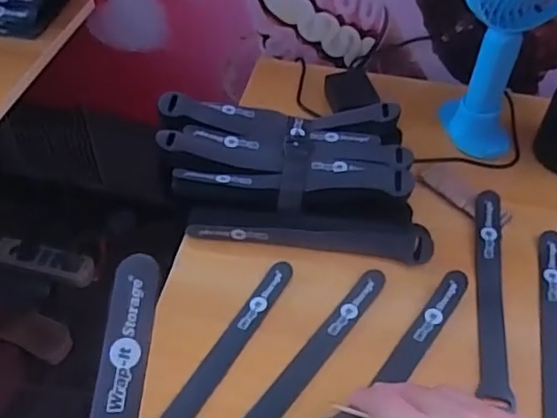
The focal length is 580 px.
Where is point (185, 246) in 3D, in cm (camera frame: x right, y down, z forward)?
(-7.8, 3.2, 48.7)

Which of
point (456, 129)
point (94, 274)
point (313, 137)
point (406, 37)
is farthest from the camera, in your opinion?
point (94, 274)

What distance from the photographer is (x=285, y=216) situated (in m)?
0.489

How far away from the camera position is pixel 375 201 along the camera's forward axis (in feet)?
1.581

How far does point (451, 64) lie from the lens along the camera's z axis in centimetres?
68.5

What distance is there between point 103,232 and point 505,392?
2.787 ft

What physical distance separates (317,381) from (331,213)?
14.2 centimetres

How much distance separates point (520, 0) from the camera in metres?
0.501

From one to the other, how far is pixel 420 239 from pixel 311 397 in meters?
0.160

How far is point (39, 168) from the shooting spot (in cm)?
113.5

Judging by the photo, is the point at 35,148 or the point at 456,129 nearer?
the point at 456,129

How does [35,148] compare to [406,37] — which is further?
[35,148]

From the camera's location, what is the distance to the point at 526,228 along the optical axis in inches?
19.74

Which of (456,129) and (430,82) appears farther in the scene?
(430,82)

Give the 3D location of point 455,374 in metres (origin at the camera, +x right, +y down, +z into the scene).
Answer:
(0.126, 0.118, 0.411)

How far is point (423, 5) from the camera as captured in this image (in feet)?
2.095

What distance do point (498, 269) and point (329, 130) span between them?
0.640 feet

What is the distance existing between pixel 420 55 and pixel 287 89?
0.167m

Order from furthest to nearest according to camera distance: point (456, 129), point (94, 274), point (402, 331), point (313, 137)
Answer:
point (94, 274), point (456, 129), point (313, 137), point (402, 331)

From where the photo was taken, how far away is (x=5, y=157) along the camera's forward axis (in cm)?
114.6

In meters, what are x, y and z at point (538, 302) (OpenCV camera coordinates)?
(0.205, 0.074, 0.455)

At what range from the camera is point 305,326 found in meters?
0.439

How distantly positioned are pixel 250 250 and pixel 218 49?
363mm
